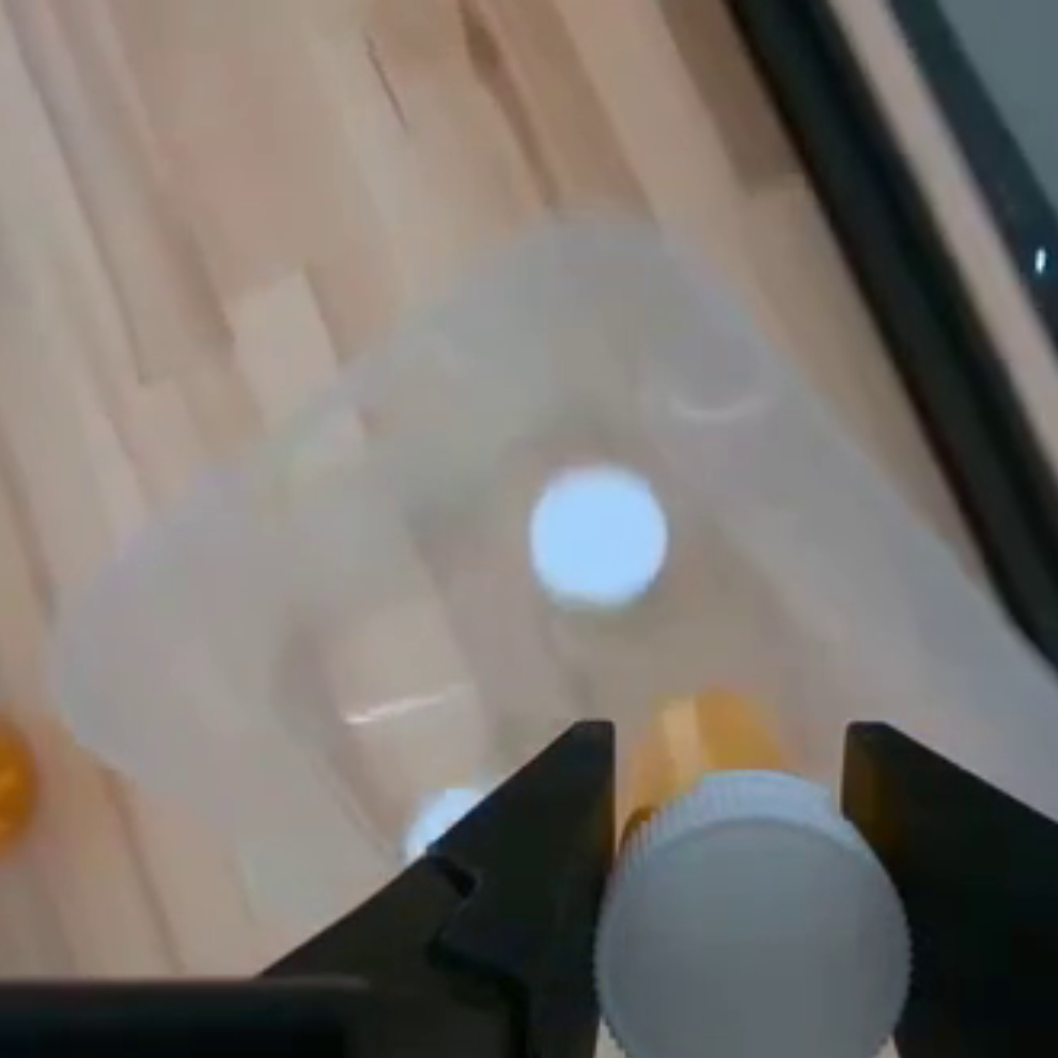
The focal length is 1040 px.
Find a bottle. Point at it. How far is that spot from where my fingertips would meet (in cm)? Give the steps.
Where the fingertips would meet: at (746, 764), depth ≈ 10.9 cm
Bottle: at (748, 924), depth ≈ 8.2 cm
Forward = object depth - fingertip depth = 8.2 - 10.9 = -2.7 cm
Right of the fingertips ≈ -0.2 cm
Down from the fingertips ≈ 0.8 cm
Total distance = √(forward² + right² + down²) = √((-2.7)² + (-0.2)² + 0.8²) = 2.8 cm
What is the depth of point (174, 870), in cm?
25.8
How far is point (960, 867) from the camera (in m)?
0.076
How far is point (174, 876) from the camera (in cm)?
25.8
